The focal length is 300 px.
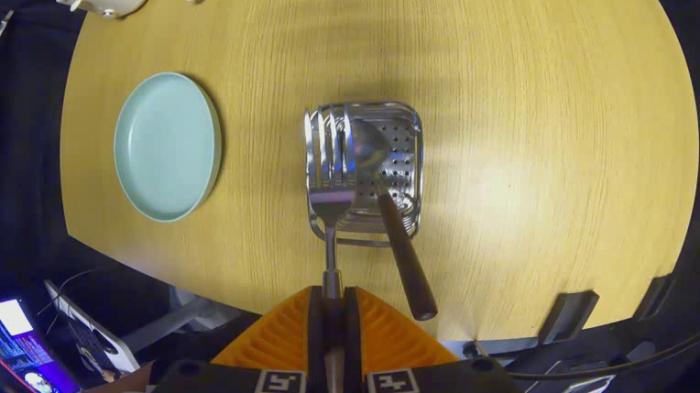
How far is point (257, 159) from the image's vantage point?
31.9cm

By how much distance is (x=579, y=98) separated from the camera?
0.222m

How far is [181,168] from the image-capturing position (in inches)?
13.55

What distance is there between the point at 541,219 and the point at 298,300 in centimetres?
24.9

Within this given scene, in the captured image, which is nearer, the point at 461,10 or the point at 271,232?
the point at 461,10

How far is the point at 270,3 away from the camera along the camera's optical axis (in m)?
0.283

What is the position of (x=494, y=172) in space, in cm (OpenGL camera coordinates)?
(13.6, 2.3, -25.9)

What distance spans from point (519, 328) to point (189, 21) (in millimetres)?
632

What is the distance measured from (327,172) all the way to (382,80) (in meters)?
0.170

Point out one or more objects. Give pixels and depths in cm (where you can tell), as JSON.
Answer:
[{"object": "empty pale blue round plate", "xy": [167, 146], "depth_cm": 34.4}, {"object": "silver metal fork", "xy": [331, 186], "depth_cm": 15.4}, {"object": "silver wire cutlery holder", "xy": [401, 135]}, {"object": "round pale wooden worktop", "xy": [522, 106], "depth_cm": 24.1}, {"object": "dark-handled metal spoon", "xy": [385, 199]}]

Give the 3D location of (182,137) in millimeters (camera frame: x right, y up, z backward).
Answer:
(-214, 83, -336)

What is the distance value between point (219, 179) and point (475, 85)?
0.305 meters

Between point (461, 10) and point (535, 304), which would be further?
point (535, 304)

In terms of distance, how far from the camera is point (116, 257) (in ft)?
1.416

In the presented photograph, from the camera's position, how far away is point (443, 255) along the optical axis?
28.5 centimetres

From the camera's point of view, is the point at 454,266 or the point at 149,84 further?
the point at 149,84

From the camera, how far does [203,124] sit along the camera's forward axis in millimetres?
321

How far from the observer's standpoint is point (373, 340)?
95 mm
